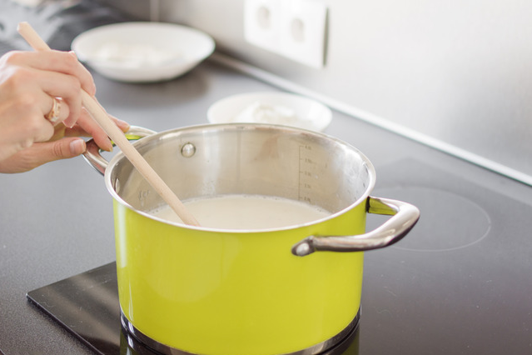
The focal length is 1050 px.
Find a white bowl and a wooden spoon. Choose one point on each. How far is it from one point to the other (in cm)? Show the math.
White bowl: pixel (143, 50), depth ~ 151.7 cm
Wooden spoon: pixel (117, 137), depth ~ 85.6 cm
Difference across the image ~ 15.5 cm
Depth difference = 151.7 - 85.6 = 66.1 cm
Straight-line distance = sqrt(difference across the image**2 + depth difference**2) = sqrt(15.5**2 + 66.1**2) = 67.9 cm
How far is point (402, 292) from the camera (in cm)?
96.5
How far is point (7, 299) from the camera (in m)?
0.97
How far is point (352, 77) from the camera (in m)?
1.34
